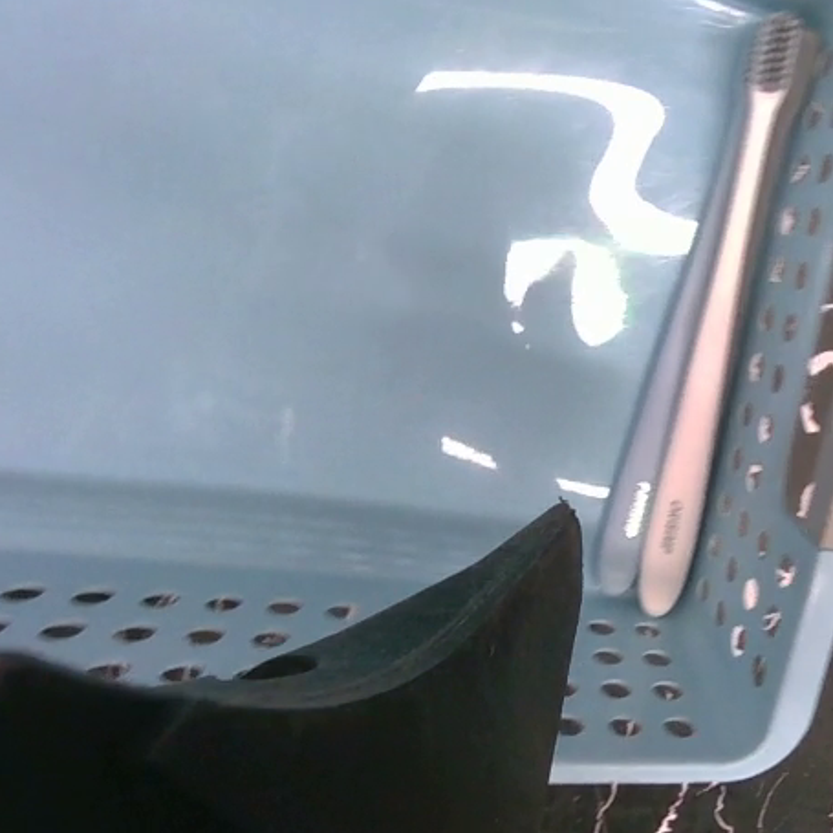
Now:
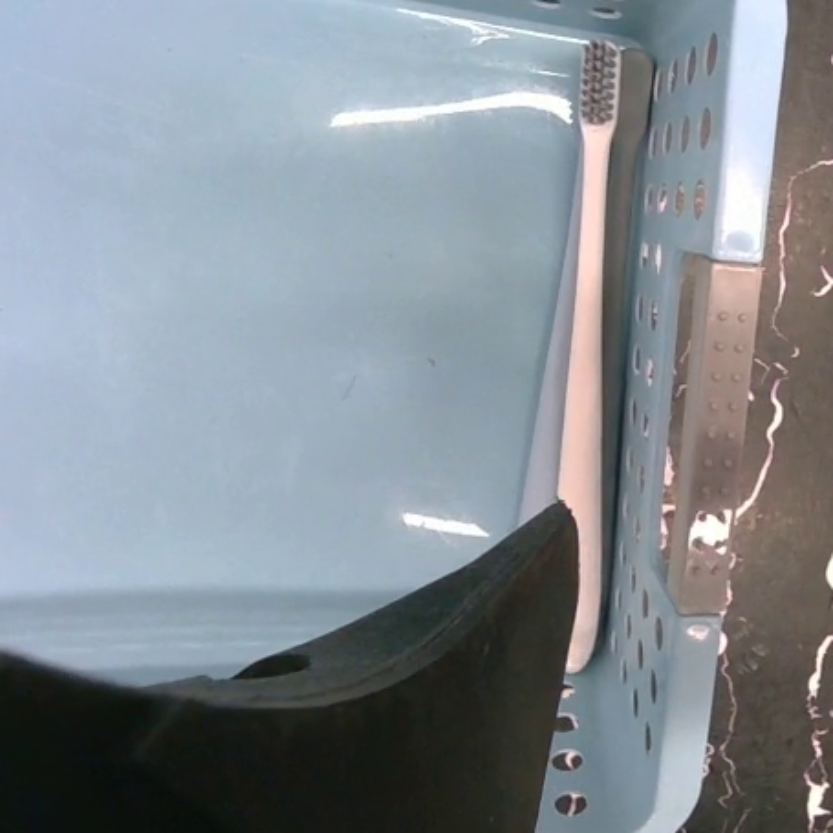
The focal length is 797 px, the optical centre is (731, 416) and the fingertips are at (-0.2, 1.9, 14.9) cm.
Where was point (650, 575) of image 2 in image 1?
[776, 517]
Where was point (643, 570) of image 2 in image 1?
[762, 514]
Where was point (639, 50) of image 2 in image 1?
[810, 30]
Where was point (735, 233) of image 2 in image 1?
out of view
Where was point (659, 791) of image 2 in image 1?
[774, 718]
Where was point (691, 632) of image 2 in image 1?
[828, 566]
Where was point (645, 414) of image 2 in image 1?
[777, 368]
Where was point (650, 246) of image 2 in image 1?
[800, 212]
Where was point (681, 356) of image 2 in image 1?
out of view
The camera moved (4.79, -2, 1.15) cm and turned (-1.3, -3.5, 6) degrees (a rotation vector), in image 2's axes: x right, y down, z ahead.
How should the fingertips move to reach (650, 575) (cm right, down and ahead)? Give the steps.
Same point in image 1: (776, 517)
Lens distortion: small
Without the rotation = (776, 517) rotated by (1.3, 3.5, -6) degrees = (834, 491)
Parallax in x = 834 − 650 = 184 px
Pixels from centre = 834 − 731 = 103 px
Depth = (focal length × move right − pixels from centre × move ahead) / parallax = (797 × 4.79 − 103 × 1.15) / 184 = (3817.63 − 118.45) / 184 = 3699.18 / 184 = 20.1 cm
Right of the camera = (x − centre x) × depth / focal length = (650 − 731) × 20.1 / 797 = -2.0 cm
Down from the camera = (y − centre y) × depth / focal length = (575 − 416) × 20.1 / 797 = 4.0 cm
Offset = (right, down, depth) − fingertips = (-2.0, 4.0, 20.1) − (-0.2, 1.9, 14.9) = (-1.8, 2.1, 5.2) cm
Between the fingers? no
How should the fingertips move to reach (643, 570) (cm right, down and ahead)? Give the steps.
Same point in image 1: (762, 514)
Lens distortion: small
Without the rotation = (762, 514) rotated by (1.3, 3.5, -6) degrees = (820, 490)
Parallax in x = 820 − 643 = 177 px
Pixels from centre = 820 − 731 = 89 px
Depth = (focal length × move right − pixels from centre × move ahead) / parallax = (797 × 4.79 − 89 × 1.15) / 177 = (3817.63 − 102.35) / 177 = 3715.28 / 177 = 21.0 cm
Right of the camera = (x − centre x) × depth / focal length = (643 − 731) × 21.0 / 797 = -2.3 cm
Down from the camera = (y − centre y) × depth / focal length = (570 − 416) × 21.0 / 797 = 4.1 cm
Offset = (right, down, depth) − fingertips = (-2.3, 4.1, 21.0) − (-0.2, 1.9, 14.9) = (-2.1, 2.2, 6.1) cm
Between the fingers? no
